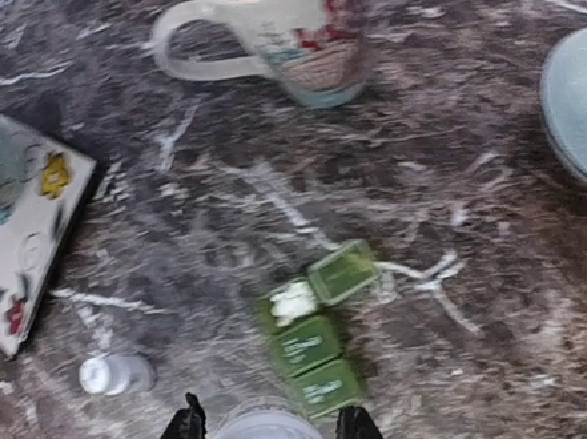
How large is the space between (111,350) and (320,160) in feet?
0.74

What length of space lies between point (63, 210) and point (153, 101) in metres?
0.13

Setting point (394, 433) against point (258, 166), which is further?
point (258, 166)

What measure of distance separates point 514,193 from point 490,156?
0.03 meters

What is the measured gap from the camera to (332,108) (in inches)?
13.07

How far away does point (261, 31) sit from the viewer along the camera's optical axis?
23.1 centimetres

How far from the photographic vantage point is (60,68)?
451 mm

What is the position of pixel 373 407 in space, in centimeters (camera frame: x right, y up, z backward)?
(5.2, -12.1, -27.4)

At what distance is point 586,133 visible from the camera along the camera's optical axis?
25.2cm

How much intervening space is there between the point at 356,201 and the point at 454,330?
4.28 inches

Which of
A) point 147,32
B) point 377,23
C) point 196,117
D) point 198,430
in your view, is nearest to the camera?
point 198,430

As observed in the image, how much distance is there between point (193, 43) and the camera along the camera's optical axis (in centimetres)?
39.2

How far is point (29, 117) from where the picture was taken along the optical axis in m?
0.45

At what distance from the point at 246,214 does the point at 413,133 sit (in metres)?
0.13

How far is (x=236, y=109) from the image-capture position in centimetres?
35.8

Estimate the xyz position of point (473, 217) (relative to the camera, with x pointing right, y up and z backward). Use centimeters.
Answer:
(11.7, 0.1, -28.2)

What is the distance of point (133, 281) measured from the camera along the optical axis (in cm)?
35.2

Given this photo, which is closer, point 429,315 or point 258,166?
point 429,315

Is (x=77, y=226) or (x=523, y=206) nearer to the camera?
(x=523, y=206)

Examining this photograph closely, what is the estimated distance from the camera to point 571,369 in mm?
240

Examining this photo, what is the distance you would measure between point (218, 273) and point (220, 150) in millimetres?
97

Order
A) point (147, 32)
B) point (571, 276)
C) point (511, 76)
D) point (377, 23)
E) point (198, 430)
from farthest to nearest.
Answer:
1. point (147, 32)
2. point (377, 23)
3. point (511, 76)
4. point (571, 276)
5. point (198, 430)

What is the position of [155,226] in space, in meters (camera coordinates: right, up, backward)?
(-0.111, -0.006, -0.357)
